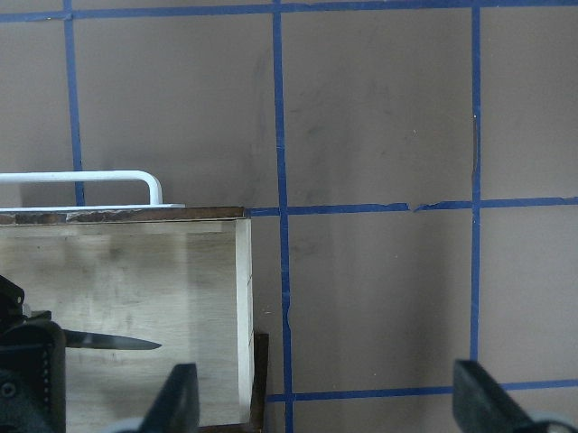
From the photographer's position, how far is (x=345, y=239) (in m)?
0.518

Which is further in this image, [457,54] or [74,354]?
[457,54]

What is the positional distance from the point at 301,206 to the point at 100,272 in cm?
23.4

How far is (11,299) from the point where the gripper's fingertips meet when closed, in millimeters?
242

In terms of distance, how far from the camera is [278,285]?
0.521 meters

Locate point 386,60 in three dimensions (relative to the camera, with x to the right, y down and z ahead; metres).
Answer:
(0.110, -0.183, 0.499)

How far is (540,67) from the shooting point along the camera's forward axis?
1.656 ft

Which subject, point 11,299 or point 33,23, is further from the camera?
point 33,23

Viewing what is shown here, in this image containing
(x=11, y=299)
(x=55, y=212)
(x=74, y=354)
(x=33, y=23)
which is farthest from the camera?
(x=33, y=23)

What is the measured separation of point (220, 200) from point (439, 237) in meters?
0.275

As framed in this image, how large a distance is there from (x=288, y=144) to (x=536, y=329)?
39.6 centimetres

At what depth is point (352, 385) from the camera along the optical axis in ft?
1.757

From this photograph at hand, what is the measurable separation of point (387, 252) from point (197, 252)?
24.2cm

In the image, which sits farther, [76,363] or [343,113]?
[343,113]

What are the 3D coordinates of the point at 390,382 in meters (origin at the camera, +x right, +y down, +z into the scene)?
(0.124, 0.218, 0.537)

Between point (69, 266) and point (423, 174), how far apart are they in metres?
0.402

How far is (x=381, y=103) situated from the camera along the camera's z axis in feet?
1.654

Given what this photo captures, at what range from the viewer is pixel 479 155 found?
0.513 meters

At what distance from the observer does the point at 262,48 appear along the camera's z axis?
49.4 centimetres

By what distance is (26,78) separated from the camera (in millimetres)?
490

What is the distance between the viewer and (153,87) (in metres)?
0.495

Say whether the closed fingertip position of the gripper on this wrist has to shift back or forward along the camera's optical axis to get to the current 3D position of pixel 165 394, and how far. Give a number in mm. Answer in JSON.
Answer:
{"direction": "back", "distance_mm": 38}

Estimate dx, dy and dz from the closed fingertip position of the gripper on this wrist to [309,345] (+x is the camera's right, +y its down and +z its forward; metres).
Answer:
(0.008, 0.108, 0.369)

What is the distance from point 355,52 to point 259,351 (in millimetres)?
375

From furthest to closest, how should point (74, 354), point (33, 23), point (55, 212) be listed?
point (33, 23)
point (74, 354)
point (55, 212)

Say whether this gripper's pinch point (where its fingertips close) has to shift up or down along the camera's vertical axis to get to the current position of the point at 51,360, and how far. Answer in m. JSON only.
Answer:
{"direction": "down", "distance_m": 0.023}

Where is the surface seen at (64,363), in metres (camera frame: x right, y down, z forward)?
(-0.138, 0.090, 0.249)
